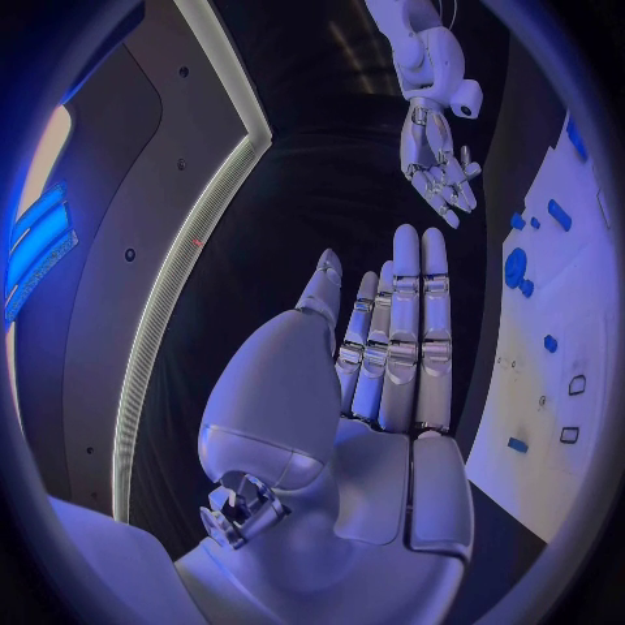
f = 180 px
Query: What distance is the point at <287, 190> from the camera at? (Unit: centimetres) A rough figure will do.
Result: The camera is 97 cm from the point at <287, 190>.
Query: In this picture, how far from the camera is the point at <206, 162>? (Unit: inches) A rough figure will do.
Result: 42 in or so.
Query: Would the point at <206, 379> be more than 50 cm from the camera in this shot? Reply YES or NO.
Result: YES
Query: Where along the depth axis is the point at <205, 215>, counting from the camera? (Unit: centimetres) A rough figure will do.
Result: Approximately 113 cm.
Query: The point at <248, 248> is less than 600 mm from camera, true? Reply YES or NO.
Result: NO
